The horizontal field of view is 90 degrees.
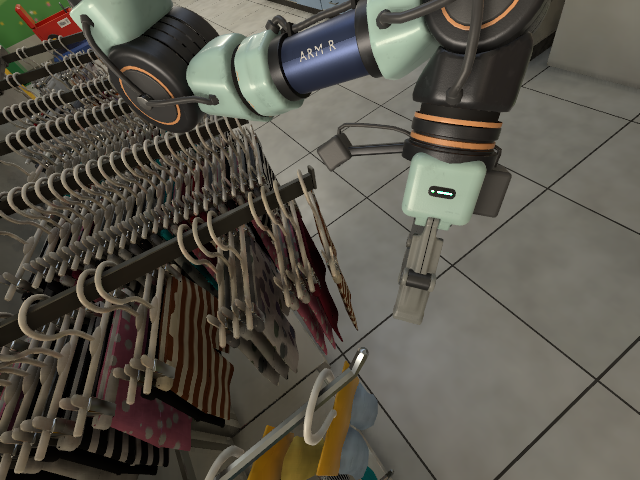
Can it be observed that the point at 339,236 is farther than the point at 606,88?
No

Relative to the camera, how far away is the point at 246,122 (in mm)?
592

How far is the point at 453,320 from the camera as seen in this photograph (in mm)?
1211

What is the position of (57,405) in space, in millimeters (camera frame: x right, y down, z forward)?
(-278, 175, 341)

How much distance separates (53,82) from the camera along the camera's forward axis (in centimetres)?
120.5

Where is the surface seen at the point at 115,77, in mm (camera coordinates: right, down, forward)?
(-206, -164, 324)

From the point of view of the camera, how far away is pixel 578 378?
101.1 centimetres

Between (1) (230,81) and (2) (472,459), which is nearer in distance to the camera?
(1) (230,81)

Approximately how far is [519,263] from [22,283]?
1.47 meters

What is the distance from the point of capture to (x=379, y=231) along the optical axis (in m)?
1.54

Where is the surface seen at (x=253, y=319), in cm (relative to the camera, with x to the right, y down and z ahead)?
(-8.3, 10.0, 40.2)

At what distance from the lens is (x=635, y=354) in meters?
1.01

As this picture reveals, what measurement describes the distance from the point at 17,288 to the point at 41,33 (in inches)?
222.97

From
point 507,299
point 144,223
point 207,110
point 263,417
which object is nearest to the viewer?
point 207,110

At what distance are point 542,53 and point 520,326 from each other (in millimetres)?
1823

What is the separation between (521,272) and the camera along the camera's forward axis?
4.097 feet

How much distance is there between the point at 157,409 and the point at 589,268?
1.44 metres

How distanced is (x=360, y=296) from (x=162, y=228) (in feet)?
3.18

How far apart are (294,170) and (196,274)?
1.42m

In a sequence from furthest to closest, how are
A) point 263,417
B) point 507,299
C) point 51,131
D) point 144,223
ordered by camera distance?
1. point 507,299
2. point 263,417
3. point 51,131
4. point 144,223

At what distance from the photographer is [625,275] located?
3.763 ft

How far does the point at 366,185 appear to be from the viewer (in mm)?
1734

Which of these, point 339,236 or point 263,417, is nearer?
point 263,417
